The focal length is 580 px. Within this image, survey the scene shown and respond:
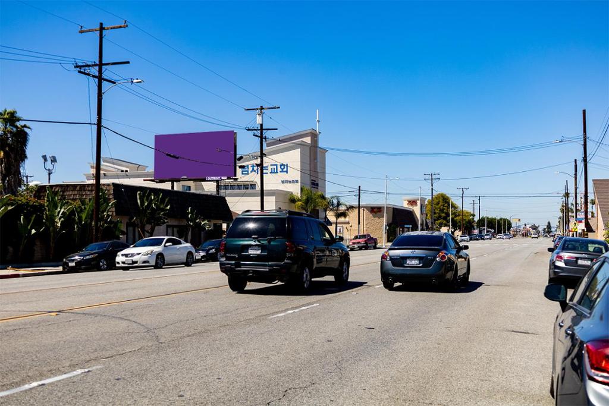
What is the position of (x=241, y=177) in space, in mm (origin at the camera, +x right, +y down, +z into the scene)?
(-8194, -3340, 76125)

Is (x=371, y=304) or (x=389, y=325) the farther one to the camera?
(x=371, y=304)

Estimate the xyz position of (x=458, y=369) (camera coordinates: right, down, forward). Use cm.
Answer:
(187, 201, 705)

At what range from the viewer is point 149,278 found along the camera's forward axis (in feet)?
66.0

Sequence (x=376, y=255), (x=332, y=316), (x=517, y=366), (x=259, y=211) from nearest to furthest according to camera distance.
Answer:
(x=517, y=366) → (x=332, y=316) → (x=259, y=211) → (x=376, y=255)

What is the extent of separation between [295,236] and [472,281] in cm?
778

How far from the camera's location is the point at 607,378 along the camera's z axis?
335cm

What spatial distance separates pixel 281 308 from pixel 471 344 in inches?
179

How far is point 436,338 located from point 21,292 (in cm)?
1139

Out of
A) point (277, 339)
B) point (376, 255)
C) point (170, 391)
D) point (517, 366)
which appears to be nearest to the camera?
point (170, 391)

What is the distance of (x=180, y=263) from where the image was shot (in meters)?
30.2

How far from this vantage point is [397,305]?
12.9m

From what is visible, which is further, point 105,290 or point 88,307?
point 105,290

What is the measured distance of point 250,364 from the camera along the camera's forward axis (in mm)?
7086

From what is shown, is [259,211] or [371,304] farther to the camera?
[259,211]

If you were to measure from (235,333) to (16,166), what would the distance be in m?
33.0

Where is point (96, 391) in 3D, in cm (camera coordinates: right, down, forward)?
(-207, 188, 581)

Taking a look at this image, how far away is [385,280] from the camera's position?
51.5ft

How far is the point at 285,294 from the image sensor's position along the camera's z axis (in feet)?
48.9

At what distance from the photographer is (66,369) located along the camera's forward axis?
22.0 ft

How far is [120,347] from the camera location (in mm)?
7965

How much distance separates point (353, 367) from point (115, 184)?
3463 centimetres

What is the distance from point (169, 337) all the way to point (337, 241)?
9.37 m
